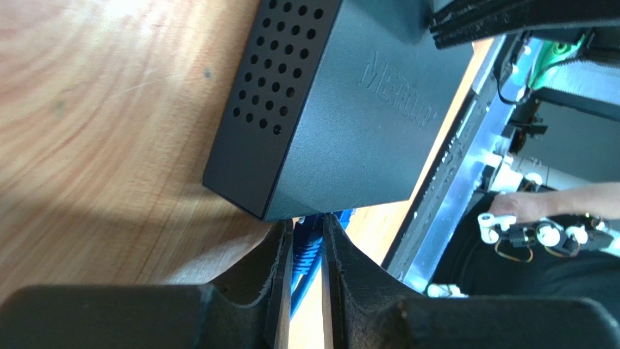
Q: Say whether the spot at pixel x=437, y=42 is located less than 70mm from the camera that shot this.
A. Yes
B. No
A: B.
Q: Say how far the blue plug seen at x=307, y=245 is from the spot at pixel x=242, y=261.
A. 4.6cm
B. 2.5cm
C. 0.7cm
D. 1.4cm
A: A.
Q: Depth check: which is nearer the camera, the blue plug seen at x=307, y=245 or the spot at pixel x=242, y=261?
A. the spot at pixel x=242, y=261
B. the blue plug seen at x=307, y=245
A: A.
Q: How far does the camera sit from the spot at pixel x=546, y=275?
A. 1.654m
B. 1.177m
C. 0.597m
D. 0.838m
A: D.
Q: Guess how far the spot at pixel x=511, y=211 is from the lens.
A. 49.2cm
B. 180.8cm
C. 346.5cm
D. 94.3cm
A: D.
